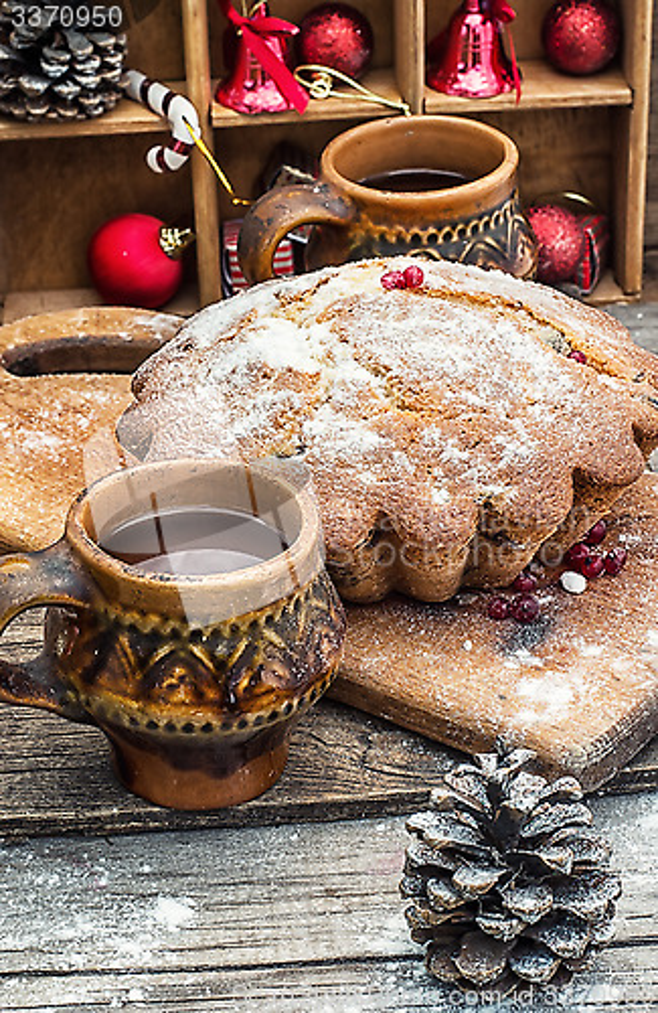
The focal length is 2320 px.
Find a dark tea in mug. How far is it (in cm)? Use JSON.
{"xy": [193, 541], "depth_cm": 78.0}
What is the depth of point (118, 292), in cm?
116.3
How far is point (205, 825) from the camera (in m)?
0.788
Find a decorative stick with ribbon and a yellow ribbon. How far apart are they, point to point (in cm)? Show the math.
Decorative stick with ribbon: at (179, 128), depth ~ 110.0 cm
Yellow ribbon: at (326, 86), depth ~ 112.0 cm
Difference in the image plane ~ 7.4 cm
Depth difference = 112.0 - 110.0 = 2.0 cm
Distance = sqrt(difference in the image plane**2 + depth difference**2) = sqrt(7.4**2 + 2.0**2) = 7.7 cm
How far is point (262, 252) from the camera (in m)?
0.953
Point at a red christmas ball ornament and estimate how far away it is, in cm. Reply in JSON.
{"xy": [136, 260], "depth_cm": 114.5}
